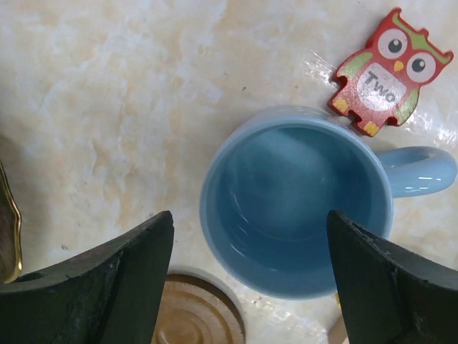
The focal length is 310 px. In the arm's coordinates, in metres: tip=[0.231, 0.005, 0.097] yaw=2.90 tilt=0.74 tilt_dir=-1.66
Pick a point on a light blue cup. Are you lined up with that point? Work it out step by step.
Light blue cup: pixel (295, 168)
Where the gripper would land if it went straight down: (266, 187)
Error right in the picture: about 0.020 m
Error up in the picture: about 0.014 m
Picture right, in the arm's axes = (cos(yaw), sin(yaw)) = (cos(2.90), sin(2.90)) = (-0.971, 0.239)
Picture up, in the arm's axes = (-sin(yaw), cos(yaw)) = (-0.239, -0.971)
Move = error right * picture right + error up * picture up = 0.020 * (-0.971, 0.239) + 0.014 * (-0.239, -0.971) = (-0.023, -0.009) m
New position = tip + move = (0.231, 0.005) + (-0.023, -0.009) = (0.208, -0.004) m
Length of the move = sqrt((-0.023)^2 + (-0.009)^2) = 0.025 m
Lined up (within 0.02 m)? 0.025 >= 0.02, so no
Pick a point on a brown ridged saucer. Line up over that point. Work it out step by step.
Brown ridged saucer: pixel (200, 317)
Where the gripper would land if it went straight down: (266, 187)
Error right in the picture: about -0.052 m
Error up in the picture: about -0.108 m
Picture right, in the arm's axes = (cos(yaw), sin(yaw)) = (cos(2.90), sin(2.90)) = (-0.971, 0.239)
Picture up, in the arm's axes = (-sin(yaw), cos(yaw)) = (-0.239, -0.971)
Move = error right * picture right + error up * picture up = -0.052 * (-0.971, 0.239) + (-0.108) * (-0.239, -0.971) = (0.076, 0.092) m
New position = tip + move = (0.231, 0.005) + (0.076, 0.092) = (0.307, 0.097) m
Length of the move = sqrt(0.076^2 + 0.092^2) = 0.119 m
Lined up to begin with (within 0.02 m)? 0.119 >= 0.02, so no
